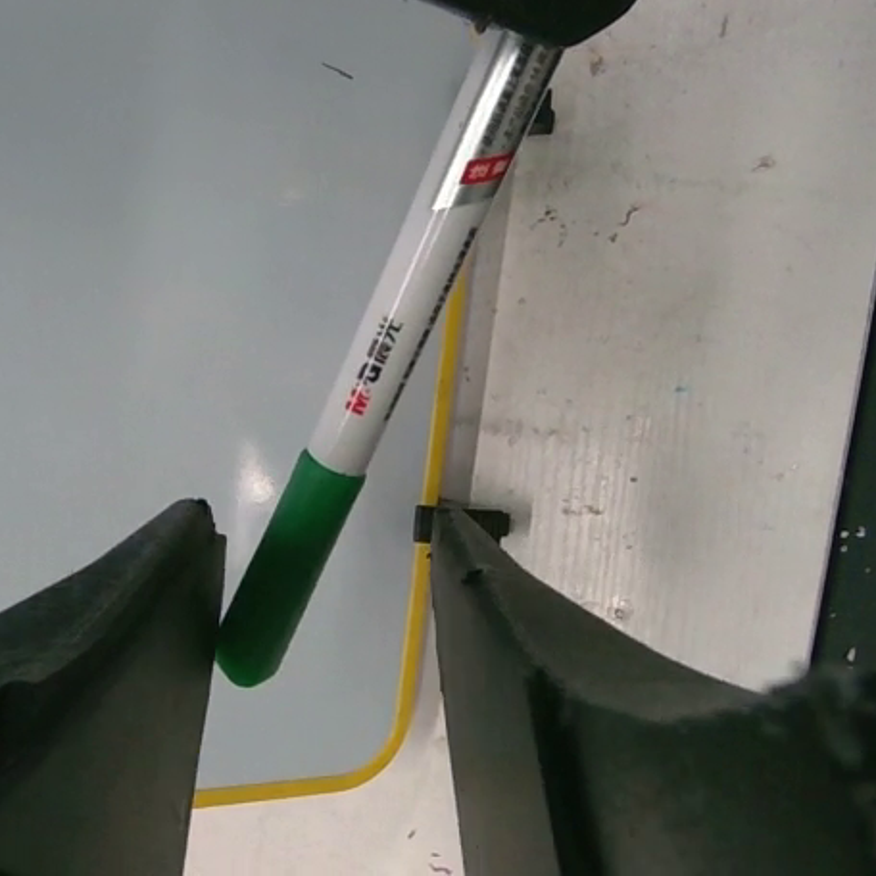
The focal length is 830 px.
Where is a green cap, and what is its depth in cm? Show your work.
Position in the image: (316, 500)
Opposite edges: (252, 559), (313, 587)
Apparent span = √((313 - 252)² + (587 - 559)²) = 67 px
Actual span ≈ 1.1 cm
Distance from the camera = focal length × actual span / apparent span = 830 × 1.1 / 67 = 13.6 cm
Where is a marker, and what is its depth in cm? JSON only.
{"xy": [513, 64], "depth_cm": 10.3}
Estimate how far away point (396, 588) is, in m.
0.297
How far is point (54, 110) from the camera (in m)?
0.228
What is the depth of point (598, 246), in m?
0.296
